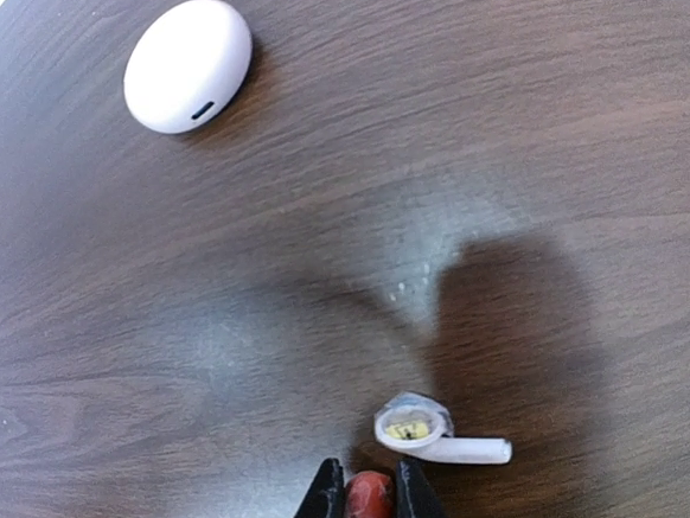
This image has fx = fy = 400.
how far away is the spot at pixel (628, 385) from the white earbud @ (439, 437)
I'd say 1.9 in.
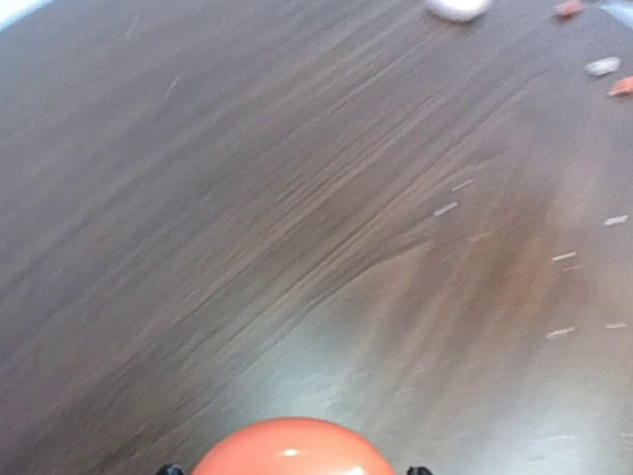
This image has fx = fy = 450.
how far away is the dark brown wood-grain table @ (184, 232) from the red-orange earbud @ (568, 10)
I'd say 19.0 in.
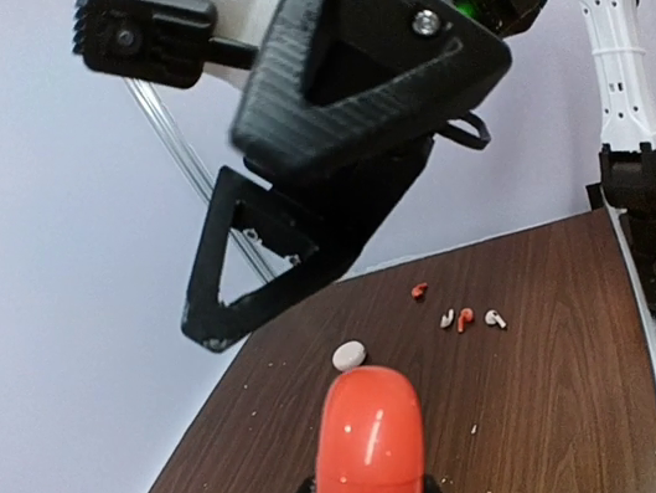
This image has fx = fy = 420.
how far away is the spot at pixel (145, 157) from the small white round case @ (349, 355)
I'd say 23.2 in.
